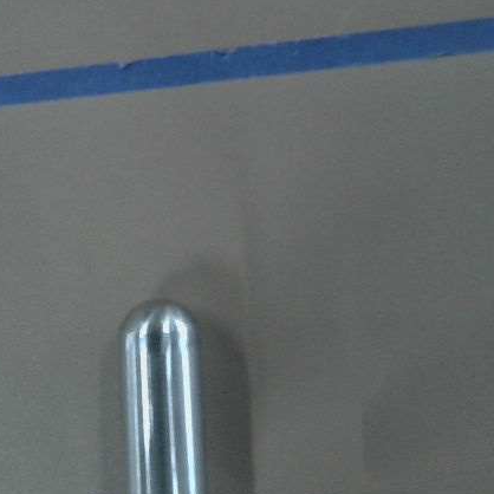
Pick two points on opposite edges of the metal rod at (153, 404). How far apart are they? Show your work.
True size ~ 2.4 cm
Opposite edges: (125, 406), (199, 403)
Size in the image = sqrt((199 - 125)**2 + (406 - 403)**2) = 74 px
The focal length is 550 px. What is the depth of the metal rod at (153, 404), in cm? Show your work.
Depth = focal length * true size / size in the image = 550 * 2.4 / 74 = 17.8 cm
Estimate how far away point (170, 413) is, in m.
0.167
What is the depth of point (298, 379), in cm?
17.3
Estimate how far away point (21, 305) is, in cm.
18.6
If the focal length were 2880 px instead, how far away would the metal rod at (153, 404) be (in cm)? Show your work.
Depth = focal length * true size / size in the image = 2880 * 2.4 / 74 = 93.4 cm
